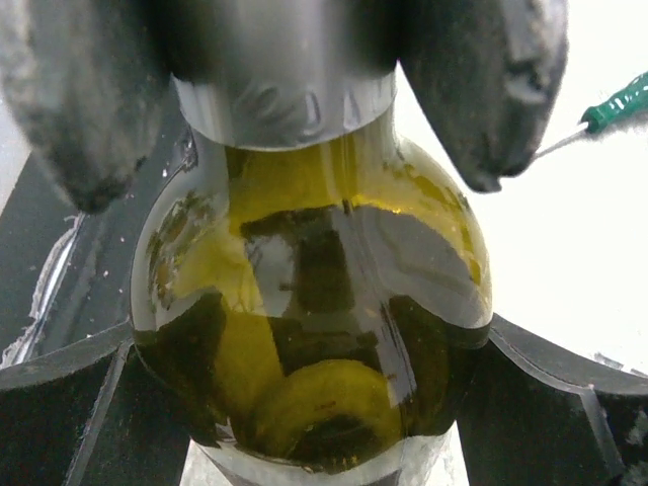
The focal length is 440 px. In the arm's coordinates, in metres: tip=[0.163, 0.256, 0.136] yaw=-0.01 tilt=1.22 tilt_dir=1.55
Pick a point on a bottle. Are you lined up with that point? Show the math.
Bottle: at (310, 278)
Going straight down, the gripper lands at: (327, 296)
Offset right in the image ~ -0.001 m
Offset up in the image ~ -0.016 m (measured parallel to the ground, though from here the point appears above the landing spot)
Image right, in the arm's axes = (cos(yaw), sin(yaw)) = (cos(-0.01), sin(-0.01)) = (1.000, -0.010)
Image up, in the arm's axes = (-sin(yaw), cos(yaw)) = (0.010, 1.000)
Move = offset right * image right + offset up * image up = -0.001 * (1.000, -0.010) + (-0.016) * (0.010, 1.000) = (-0.001, -0.016) m
New position = tip + move = (0.163, 0.256) + (-0.001, -0.016) = (0.162, 0.240) m
Distance to move = sqrt((-0.001)**2 + (-0.016)**2) = 0.016 m
Lined up (within 0.02 m)? 0.016 < 0.02, so yes
